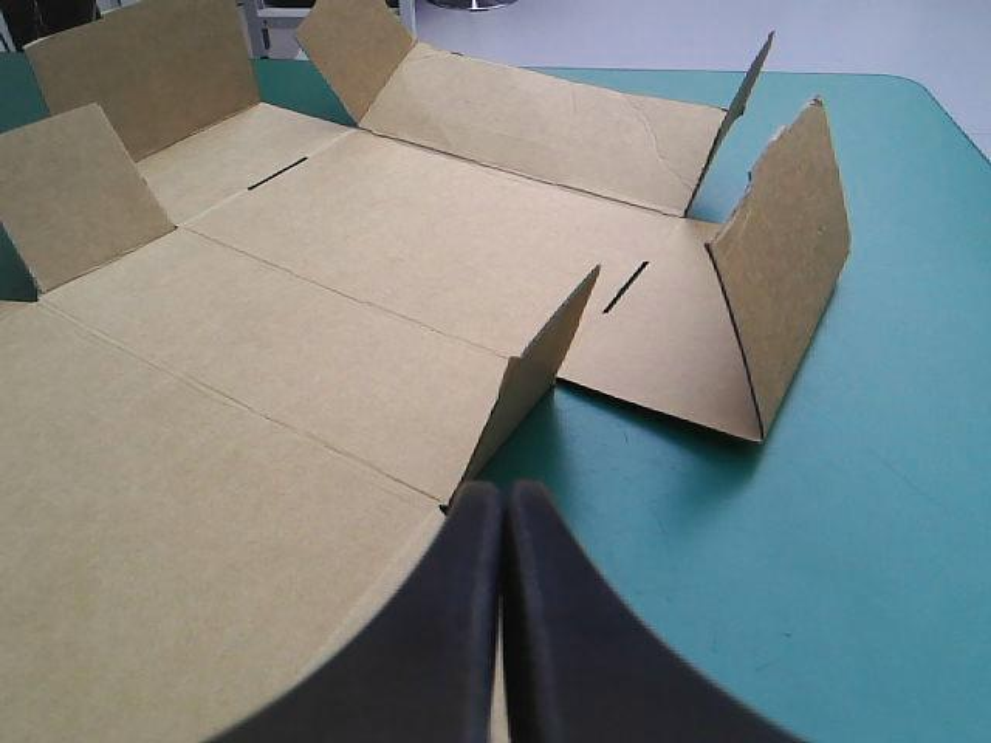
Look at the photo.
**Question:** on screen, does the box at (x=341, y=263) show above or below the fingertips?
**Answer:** Above.

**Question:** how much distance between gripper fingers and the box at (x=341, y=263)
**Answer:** 0.36 meters.

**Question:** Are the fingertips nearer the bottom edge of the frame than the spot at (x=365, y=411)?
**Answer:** Yes.

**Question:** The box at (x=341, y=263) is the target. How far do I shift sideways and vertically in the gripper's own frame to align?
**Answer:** 0.09 meters left / 0.05 meters down.

